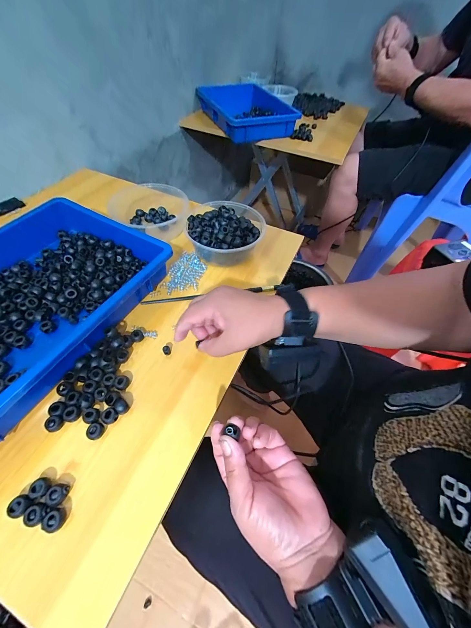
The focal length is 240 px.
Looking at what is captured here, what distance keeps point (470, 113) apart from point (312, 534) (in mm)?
798

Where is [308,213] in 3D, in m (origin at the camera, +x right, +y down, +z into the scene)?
(0.370, -0.507, 1.230)

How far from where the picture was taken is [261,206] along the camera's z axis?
1.267m

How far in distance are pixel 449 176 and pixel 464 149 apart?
6.2 centimetres

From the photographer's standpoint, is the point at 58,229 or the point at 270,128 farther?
the point at 270,128

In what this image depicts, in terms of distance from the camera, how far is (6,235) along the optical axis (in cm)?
37.7

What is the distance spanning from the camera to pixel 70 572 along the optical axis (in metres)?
0.206

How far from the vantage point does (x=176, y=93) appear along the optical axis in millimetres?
688

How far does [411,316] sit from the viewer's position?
0.246 m

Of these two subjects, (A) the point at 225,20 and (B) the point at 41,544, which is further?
(A) the point at 225,20

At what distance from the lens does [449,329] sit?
0.238m

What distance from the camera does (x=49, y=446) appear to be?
262 mm

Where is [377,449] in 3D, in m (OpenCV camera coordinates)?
(0.131, 0.125, 0.224)

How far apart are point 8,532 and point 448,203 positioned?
1.046 m

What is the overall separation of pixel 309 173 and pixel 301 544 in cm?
120.6

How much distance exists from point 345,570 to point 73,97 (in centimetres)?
84.4

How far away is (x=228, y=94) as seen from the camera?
0.723 m

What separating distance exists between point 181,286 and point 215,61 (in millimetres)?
1176

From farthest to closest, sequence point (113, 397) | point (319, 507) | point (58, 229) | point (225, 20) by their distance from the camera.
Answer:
point (225, 20), point (58, 229), point (113, 397), point (319, 507)

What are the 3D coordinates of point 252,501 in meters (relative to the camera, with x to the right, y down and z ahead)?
(0.014, 0.151, 0.197)

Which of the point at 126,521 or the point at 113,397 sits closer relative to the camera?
the point at 126,521

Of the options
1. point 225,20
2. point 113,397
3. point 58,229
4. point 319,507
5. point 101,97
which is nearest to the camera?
point 319,507

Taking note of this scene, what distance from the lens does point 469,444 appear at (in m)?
0.181
